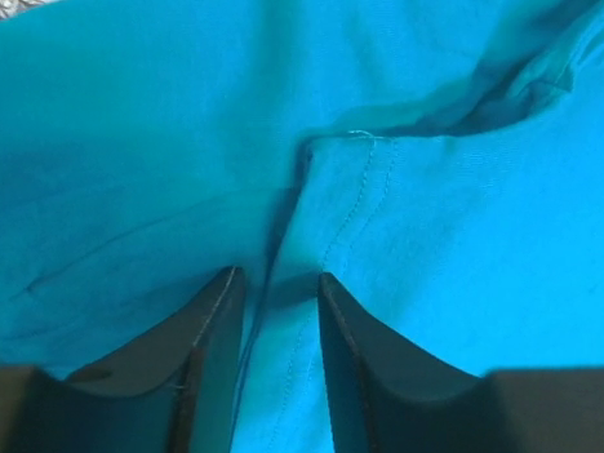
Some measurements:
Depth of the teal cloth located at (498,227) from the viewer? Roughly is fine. roughly 19 centimeters
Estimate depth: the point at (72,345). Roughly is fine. roughly 13 centimeters
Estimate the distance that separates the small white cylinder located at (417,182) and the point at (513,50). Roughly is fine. small white cylinder not visible
